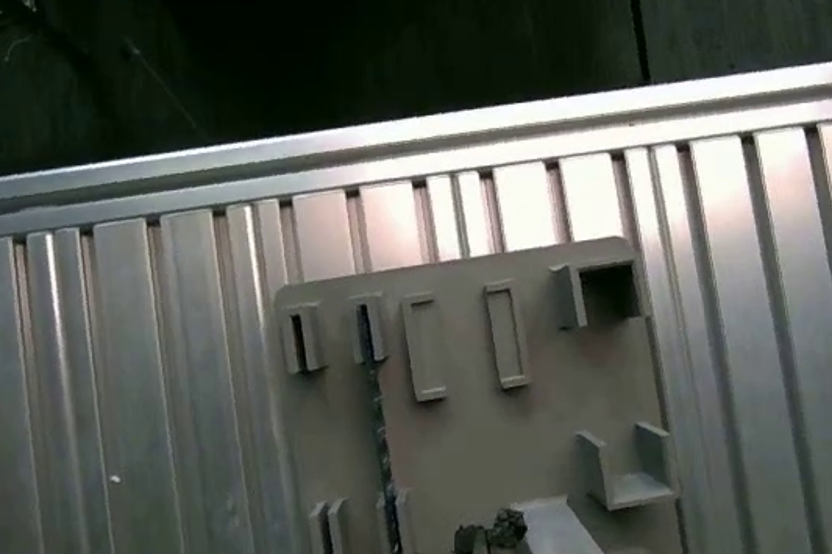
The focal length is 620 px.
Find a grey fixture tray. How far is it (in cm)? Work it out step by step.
Location: (520, 386)
Edges: (295, 471), (659, 417)
Apparent size = sqrt((659 - 295)**2 + (471 - 417)**2) = 368 px
Real size ~ 20.8 cm
Depth = focal length * real size / apparent size = 620 * 20.8 / 368 = 35.0 cm
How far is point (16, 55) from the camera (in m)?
1.19
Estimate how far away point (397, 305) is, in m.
0.35
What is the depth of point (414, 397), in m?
0.35
